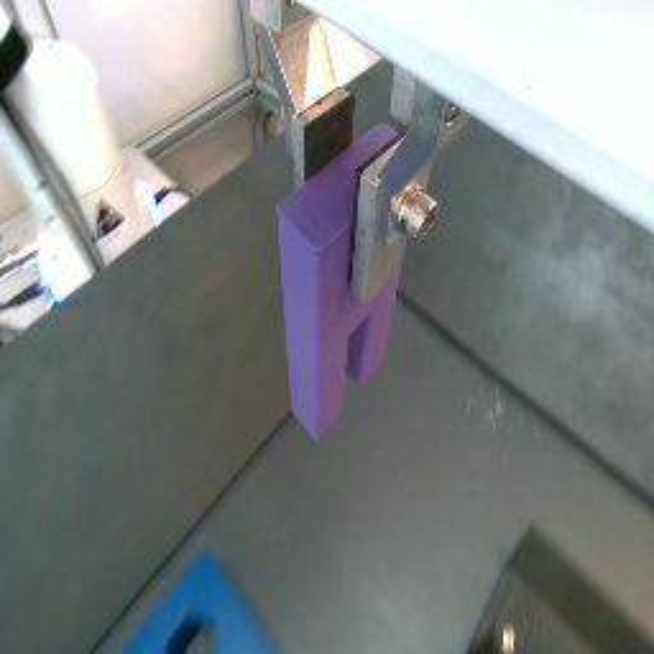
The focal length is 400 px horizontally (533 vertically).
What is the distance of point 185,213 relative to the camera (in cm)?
40.1

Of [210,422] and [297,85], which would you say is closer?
[297,85]

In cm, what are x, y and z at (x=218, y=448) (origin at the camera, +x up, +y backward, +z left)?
(-9.4, -42.3, 10.7)

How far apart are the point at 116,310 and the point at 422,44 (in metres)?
0.361

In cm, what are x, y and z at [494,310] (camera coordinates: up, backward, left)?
(1.8, -49.1, -21.5)

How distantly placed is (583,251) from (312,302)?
16.93 inches

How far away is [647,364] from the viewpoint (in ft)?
1.363

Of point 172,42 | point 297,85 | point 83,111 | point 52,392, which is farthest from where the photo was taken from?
point 172,42

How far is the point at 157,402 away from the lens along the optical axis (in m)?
0.387

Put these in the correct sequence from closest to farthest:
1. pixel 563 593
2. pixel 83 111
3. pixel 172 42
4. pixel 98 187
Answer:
1. pixel 563 593
2. pixel 83 111
3. pixel 98 187
4. pixel 172 42

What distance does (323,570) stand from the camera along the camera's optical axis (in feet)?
1.287

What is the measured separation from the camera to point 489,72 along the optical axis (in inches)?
2.61

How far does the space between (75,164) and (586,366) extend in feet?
1.897

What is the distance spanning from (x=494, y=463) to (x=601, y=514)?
0.360 ft

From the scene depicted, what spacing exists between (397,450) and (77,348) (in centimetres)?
33.0

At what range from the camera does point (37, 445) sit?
1.091 ft

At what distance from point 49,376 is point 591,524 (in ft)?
1.739

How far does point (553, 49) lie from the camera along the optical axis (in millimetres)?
62

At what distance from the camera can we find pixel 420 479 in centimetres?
43.6

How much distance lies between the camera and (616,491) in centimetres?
42.5

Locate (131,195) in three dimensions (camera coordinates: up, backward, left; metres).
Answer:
(0.126, -0.496, 0.234)

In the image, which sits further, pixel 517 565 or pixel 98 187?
pixel 98 187

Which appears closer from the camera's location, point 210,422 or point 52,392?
point 52,392
